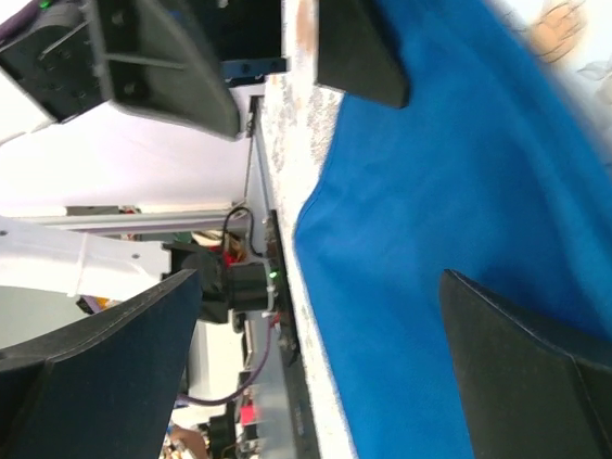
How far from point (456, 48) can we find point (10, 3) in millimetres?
550

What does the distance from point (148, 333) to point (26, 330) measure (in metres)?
2.896

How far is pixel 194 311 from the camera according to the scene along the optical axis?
5.63 inches

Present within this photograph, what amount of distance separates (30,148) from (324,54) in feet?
2.060

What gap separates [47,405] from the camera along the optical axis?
0.069m

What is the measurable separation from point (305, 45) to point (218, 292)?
28.8 cm

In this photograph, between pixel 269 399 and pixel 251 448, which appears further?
pixel 251 448

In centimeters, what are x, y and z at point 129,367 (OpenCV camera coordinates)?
(-3.9, 3.1, 9.7)

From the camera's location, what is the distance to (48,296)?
2591mm

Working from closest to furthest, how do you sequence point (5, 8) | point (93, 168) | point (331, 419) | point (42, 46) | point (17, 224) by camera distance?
1. point (42, 46)
2. point (331, 419)
3. point (17, 224)
4. point (5, 8)
5. point (93, 168)

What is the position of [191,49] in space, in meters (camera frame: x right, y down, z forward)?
(-0.042, -0.066, 0.156)

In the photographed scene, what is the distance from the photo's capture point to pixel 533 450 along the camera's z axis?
0.081 m

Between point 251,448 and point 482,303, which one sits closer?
point 482,303

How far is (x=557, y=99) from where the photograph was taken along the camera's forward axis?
121 millimetres

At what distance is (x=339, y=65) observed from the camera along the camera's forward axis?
0.769 feet

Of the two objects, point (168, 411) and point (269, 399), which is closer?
point (168, 411)

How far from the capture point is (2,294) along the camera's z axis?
100.57 inches

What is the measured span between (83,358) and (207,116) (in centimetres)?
10.8

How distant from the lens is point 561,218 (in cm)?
12.1

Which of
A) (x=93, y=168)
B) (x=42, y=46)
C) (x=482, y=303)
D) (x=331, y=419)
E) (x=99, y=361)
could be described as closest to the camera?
(x=99, y=361)

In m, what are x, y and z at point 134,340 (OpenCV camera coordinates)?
(-0.039, 0.025, 0.098)

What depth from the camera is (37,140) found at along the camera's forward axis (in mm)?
673

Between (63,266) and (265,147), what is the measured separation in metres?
0.306
